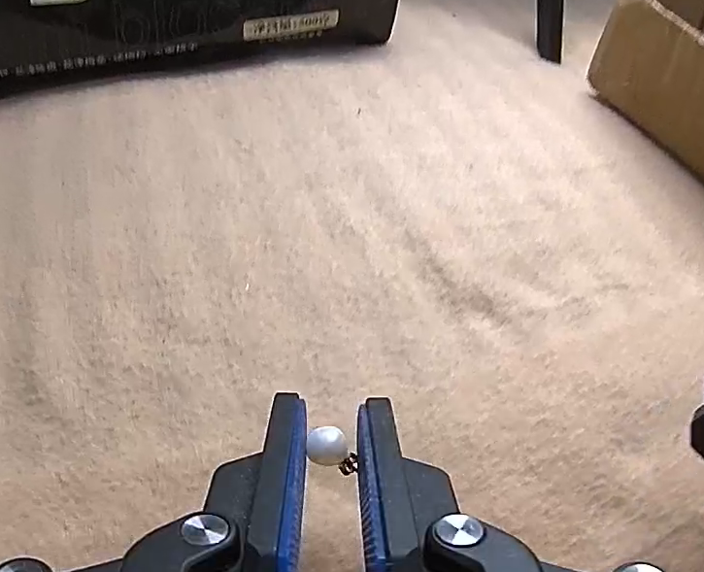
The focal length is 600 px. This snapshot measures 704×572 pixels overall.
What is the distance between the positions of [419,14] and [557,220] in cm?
17.4

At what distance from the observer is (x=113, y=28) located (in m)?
0.23

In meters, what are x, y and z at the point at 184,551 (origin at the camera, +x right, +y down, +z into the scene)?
(-0.022, 0.036, 0.073)

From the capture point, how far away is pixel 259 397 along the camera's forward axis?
0.517 ft

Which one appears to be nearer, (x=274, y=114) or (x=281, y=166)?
(x=281, y=166)

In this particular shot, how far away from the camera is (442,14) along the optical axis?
1.067 feet

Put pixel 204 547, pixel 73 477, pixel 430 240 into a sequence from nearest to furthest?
pixel 204 547
pixel 73 477
pixel 430 240

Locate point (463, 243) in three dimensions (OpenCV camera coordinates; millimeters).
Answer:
(38, -14, 202)

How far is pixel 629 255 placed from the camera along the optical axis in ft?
0.68

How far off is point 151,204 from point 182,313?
0.05 metres

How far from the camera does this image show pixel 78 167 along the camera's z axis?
0.681ft

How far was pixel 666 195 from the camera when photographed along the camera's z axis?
0.768 ft

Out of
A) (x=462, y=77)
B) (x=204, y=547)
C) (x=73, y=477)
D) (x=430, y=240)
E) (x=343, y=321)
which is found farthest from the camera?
(x=462, y=77)

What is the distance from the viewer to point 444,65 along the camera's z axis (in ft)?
0.92

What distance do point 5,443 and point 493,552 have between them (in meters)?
0.13

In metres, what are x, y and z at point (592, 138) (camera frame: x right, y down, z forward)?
(0.111, -0.067, 0.254)

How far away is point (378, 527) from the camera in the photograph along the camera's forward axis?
0.272 ft

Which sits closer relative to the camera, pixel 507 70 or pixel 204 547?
pixel 204 547

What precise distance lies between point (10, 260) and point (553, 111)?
0.24 meters

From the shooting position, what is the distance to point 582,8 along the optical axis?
0.37 metres

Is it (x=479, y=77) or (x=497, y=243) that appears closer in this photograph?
(x=497, y=243)

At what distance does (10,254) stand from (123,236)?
41 millimetres

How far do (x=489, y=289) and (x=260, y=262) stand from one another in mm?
73
